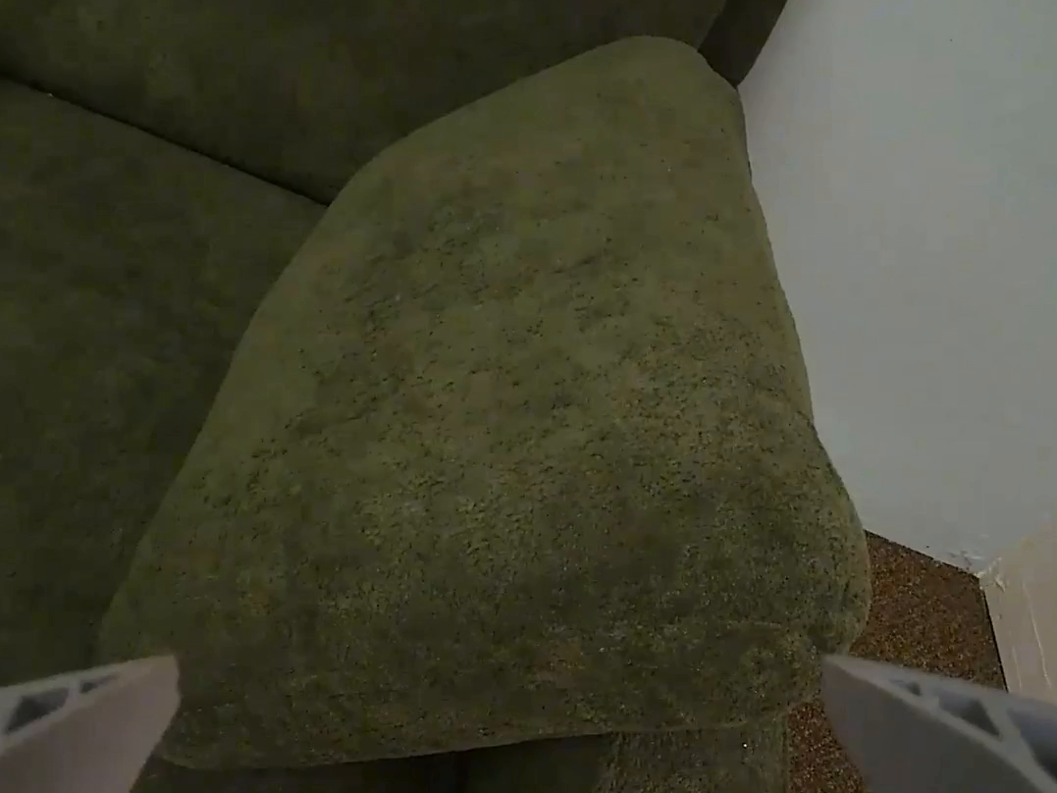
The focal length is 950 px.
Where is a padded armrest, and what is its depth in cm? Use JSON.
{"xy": [504, 487], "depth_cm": 31.8}
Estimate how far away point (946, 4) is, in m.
1.022
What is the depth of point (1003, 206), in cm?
116.3
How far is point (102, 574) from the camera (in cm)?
45.3
